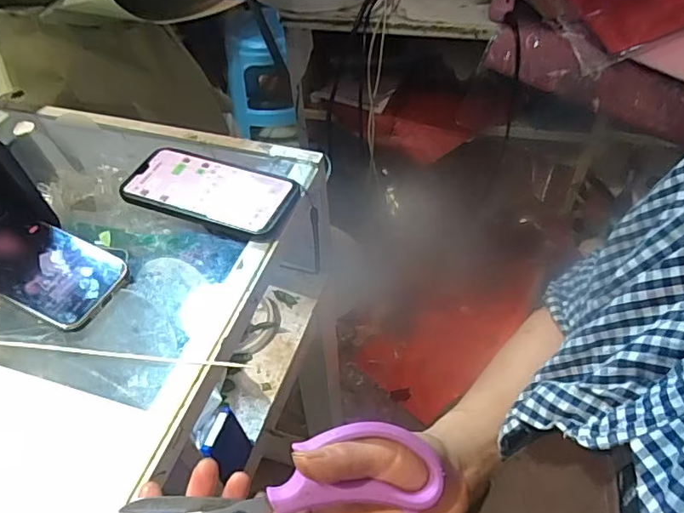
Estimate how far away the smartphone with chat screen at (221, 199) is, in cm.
48.5
